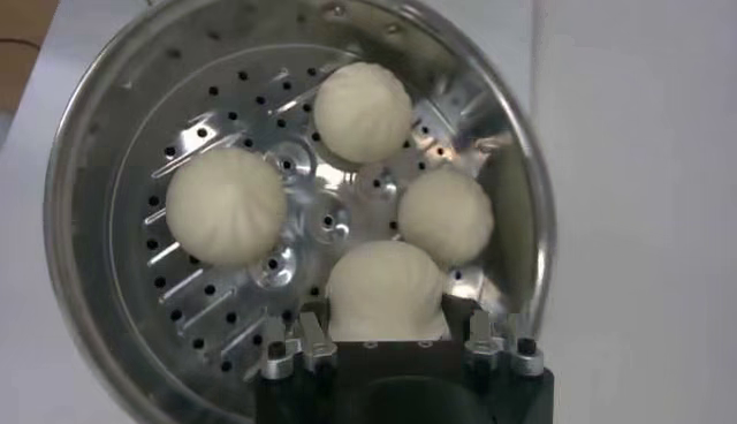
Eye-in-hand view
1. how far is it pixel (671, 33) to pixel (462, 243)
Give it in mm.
Approximately 374 mm.
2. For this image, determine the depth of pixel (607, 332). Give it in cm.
That's 40.5 cm.
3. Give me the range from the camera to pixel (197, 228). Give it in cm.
The depth is 22.0 cm.
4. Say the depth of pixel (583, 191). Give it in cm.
Depth: 47.7 cm.
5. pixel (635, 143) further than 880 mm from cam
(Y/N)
N
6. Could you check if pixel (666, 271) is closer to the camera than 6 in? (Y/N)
N
